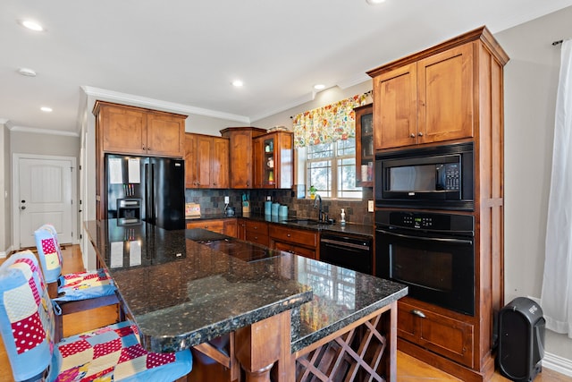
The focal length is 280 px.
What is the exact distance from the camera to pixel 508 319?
1967 mm

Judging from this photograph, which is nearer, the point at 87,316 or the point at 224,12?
the point at 224,12

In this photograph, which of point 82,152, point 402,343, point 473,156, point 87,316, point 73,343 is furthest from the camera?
point 82,152

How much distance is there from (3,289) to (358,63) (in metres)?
3.24

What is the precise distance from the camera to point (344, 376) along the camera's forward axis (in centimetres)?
104

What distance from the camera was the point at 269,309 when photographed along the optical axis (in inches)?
24.0

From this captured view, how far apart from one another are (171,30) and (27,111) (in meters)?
4.21

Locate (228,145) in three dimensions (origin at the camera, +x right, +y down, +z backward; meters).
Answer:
(-0.99, -0.79, -4.89)

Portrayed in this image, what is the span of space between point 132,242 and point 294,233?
2.17 m

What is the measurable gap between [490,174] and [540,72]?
2.85 feet

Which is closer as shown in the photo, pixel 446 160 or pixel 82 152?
pixel 446 160

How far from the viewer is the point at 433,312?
2.14 meters

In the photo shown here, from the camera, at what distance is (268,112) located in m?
4.93

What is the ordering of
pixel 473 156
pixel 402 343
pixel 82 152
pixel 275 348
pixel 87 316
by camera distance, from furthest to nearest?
pixel 82 152 → pixel 87 316 → pixel 402 343 → pixel 473 156 → pixel 275 348

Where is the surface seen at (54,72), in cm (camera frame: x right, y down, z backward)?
(-266, -136, -325)

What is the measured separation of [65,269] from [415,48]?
233 inches

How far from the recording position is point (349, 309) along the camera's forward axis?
0.99 metres

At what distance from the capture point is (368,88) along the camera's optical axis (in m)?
3.32

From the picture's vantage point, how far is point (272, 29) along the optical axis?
243cm

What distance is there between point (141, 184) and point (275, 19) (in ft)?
8.56

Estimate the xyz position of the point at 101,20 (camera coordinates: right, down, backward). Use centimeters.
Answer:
(-149, -138, -229)

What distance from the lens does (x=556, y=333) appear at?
81.1 inches

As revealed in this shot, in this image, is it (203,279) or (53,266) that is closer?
(203,279)
